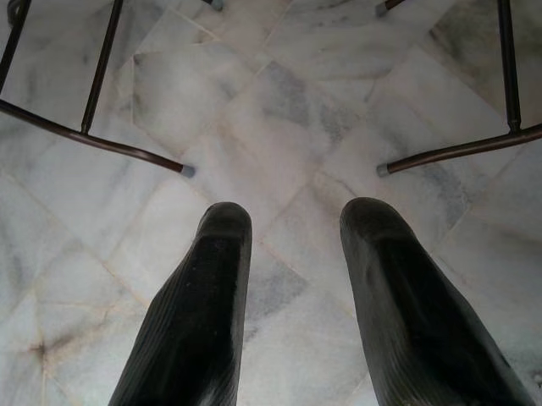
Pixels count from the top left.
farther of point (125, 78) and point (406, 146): point (125, 78)
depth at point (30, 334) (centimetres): 78.0
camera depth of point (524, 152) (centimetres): 69.8
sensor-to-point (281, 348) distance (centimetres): 67.4
